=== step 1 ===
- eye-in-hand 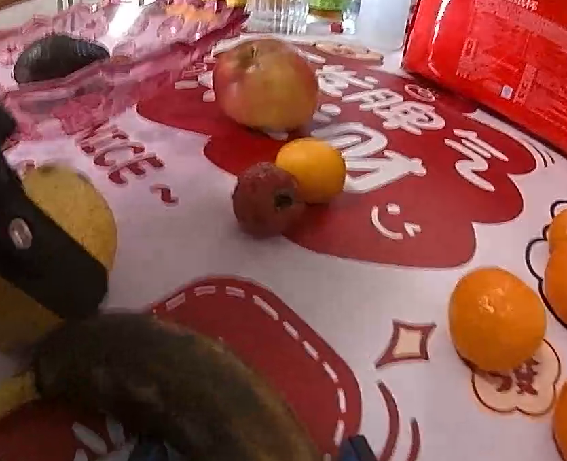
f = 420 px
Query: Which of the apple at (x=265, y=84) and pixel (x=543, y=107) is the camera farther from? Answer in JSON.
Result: {"estimate": "pixel (x=543, y=107)"}
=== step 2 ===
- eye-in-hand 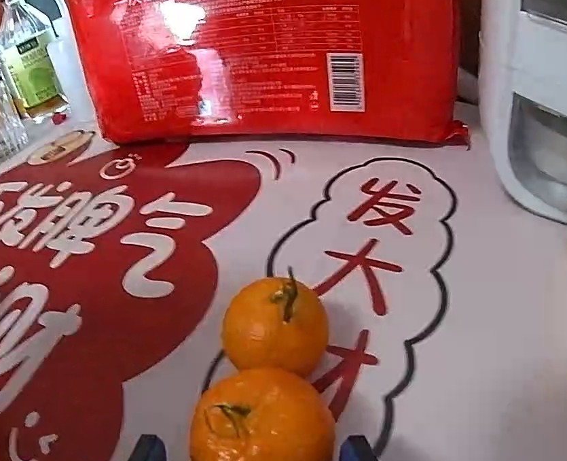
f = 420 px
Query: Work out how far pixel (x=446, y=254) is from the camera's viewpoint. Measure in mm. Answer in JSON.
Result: {"estimate_mm": 198}
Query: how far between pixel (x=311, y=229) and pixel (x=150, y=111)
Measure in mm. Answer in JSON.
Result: {"estimate_mm": 171}
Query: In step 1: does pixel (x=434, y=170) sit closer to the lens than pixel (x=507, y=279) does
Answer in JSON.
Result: {"estimate": false}
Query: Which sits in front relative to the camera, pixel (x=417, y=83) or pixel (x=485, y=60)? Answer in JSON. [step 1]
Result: {"estimate": "pixel (x=485, y=60)"}
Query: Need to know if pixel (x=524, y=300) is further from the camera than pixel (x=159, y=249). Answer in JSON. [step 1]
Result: {"estimate": false}
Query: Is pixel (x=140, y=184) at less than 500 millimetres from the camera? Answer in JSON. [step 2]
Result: {"estimate": true}
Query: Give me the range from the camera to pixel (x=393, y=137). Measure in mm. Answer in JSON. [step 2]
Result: {"estimate_mm": 280}
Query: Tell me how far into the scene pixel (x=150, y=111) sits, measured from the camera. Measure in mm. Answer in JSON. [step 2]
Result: {"estimate_mm": 305}
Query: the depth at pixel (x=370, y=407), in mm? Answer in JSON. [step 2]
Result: {"estimate_mm": 139}
